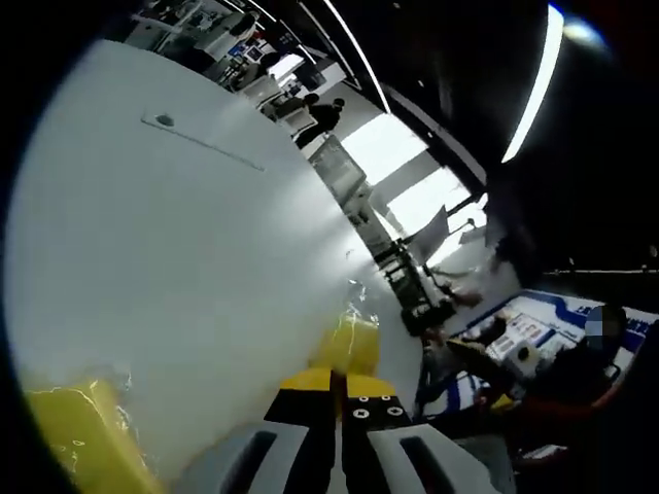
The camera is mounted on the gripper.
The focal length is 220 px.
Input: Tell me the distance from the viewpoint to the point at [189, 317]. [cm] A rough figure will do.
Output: Approximately 14 centimetres
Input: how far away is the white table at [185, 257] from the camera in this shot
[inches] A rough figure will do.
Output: Approximately 6 inches
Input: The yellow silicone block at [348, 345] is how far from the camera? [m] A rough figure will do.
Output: Approximately 0.12 metres
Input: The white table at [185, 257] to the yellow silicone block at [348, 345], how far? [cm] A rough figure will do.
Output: Approximately 16 centimetres
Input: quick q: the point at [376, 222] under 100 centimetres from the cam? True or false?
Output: False
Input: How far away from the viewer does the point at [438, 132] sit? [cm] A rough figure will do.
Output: Approximately 323 centimetres
